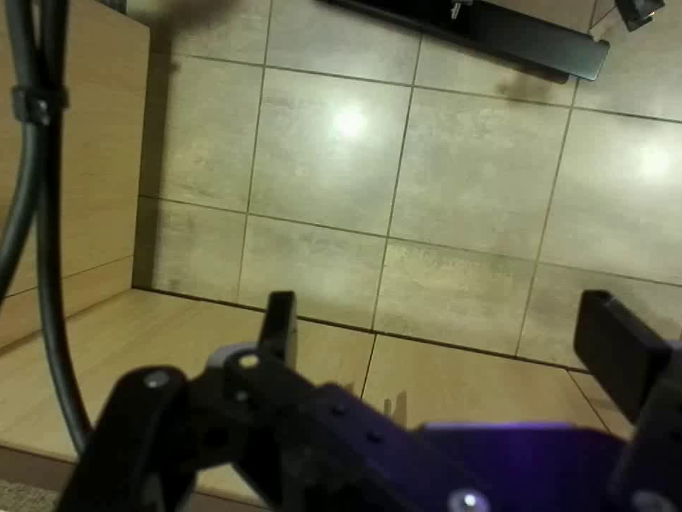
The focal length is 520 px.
- Give me the direct distance from the tiled floor at <474, 163> to pixel <470, 30>. I need it in inches.
- It comes to 11.0 inches.
- distance from camera to the tiled floor at <474, 163>? I need it in inches.
- Roughly 46.7 inches.
- What depth would a depth sensor at the camera report for pixel <470, 30>? I need it in inches.
- I'd estimate 41.7 inches.
- Estimate the real-world distance between pixel <600, 140> and pixel <666, 210>. I need it in inches.
- It comes to 8.4 inches.
- How far off is pixel <83, 328> from whoever took this picture? I need it in inches.
- About 37.3 inches from the camera.
- From the camera, how far is pixel <600, 140>? I need it in inches.
- It's 45.0 inches away.
- Based on this photo, what's the distance between pixel <374, 141> and pixel <368, 143>? I need it in inches.
- Somewhere around 0.5 inches.
